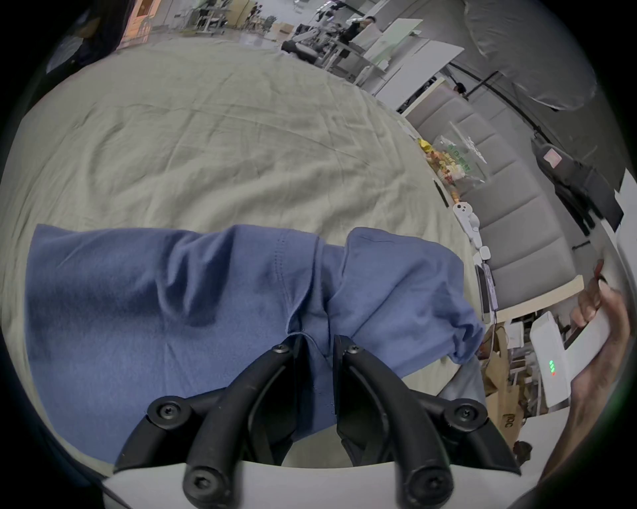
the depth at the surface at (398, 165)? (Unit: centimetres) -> 37.1 centimetres
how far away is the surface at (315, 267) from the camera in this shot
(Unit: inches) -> 5.3 inches
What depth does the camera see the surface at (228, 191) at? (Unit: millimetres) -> 145 millimetres
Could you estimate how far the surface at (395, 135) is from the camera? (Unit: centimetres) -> 49.4 centimetres
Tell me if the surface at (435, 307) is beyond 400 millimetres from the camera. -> no
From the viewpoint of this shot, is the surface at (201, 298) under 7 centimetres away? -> no
